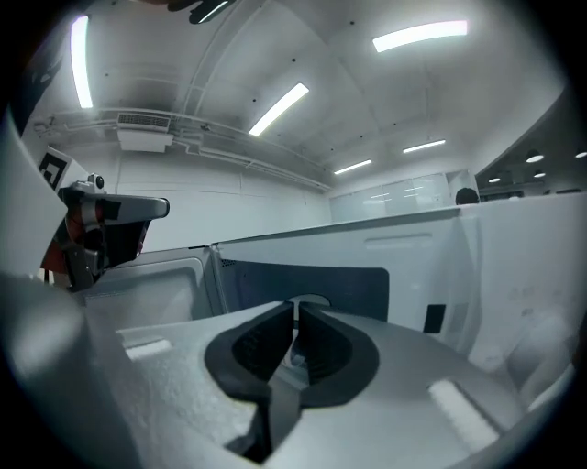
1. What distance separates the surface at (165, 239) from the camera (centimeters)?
214.4 cm or so.
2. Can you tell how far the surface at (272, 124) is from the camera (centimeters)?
The camera is 297.6 cm from the surface at (272, 124).
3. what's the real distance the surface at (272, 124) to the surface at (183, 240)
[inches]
135.3 in or so.
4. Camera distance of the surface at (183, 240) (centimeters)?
Around 240.7 cm.
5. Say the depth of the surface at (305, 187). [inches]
213.5 in from the camera.
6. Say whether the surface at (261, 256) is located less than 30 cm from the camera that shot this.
yep
